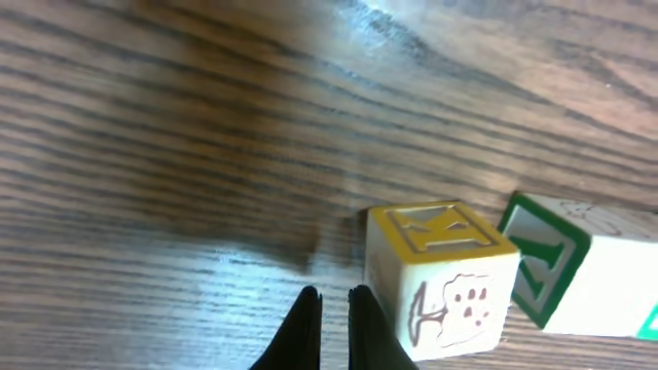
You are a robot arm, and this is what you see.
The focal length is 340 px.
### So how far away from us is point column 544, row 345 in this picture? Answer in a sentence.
Point column 544, row 345 is at a depth of 13.7 centimeters.

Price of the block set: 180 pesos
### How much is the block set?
The block set costs 180 pesos.

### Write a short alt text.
Two painted toy blocks sit side by side on a wood-grain surface near a black gripper.

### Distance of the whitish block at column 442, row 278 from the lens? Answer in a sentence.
The whitish block at column 442, row 278 appears at a camera distance of 7.7 centimeters.

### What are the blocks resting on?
a wooden surface

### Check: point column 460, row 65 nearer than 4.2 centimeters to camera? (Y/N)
N.

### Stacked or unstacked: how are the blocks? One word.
Unstacked

